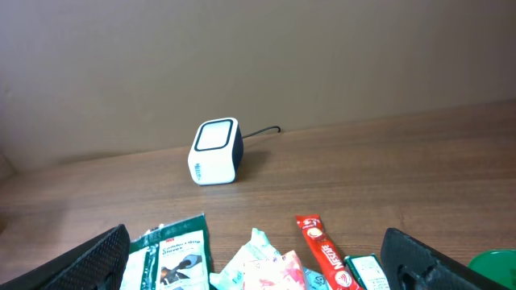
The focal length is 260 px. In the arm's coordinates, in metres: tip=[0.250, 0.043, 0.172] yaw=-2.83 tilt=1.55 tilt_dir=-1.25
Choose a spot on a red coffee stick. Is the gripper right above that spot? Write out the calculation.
Red coffee stick: pixel (328, 260)
Going straight down, the gripper lands: below the picture
Gap right in the picture ≈ 0.037 m
Gap up in the picture ≈ 0.112 m
Picture right, in the arm's axes = (cos(yaw), sin(yaw)) = (cos(-2.83), sin(-2.83)) = (-0.952, -0.307)
Picture up, in the arm's axes = (-sin(yaw), cos(yaw)) = (0.307, -0.952)
Move = gap right · picture right + gap up · picture up = 0.037 · (-0.952, -0.307) + 0.112 · (0.307, -0.952) = (-0.001, -0.118) m
Target = tip + move = (0.250, 0.043) + (-0.001, -0.118) = (0.249, -0.075) m
Length of the move = √((-0.001)² + (-0.118)²) = 0.118 m
Lined up (within 0.02 m)? 0.118 ≥ 0.02, so no
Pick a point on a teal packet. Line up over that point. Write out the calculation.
Teal packet: pixel (169, 262)
Going straight down, the gripper lands: below the picture
Gap right in the picture ≈ -0.153 m
Gap up in the picture ≈ 0.158 m
Picture right, in the arm's axes = (cos(yaw), sin(yaw)) = (cos(-2.83), sin(-2.83)) = (-0.952, -0.307)
Picture up, in the arm's axes = (-sin(yaw), cos(yaw)) = (0.307, -0.952)
Move = gap right · picture right + gap up · picture up = -0.153 · (-0.952, -0.307) + 0.158 · (0.307, -0.952) = (0.194, -0.103) m
Target = tip + move = (0.250, 0.043) + (0.194, -0.103) = (0.444, -0.060) m
Length of the move = √(0.194² + (-0.103)²) = 0.220 m
Lined up before the move (within 0.02 m)? 0.220 ≥ 0.02, so no
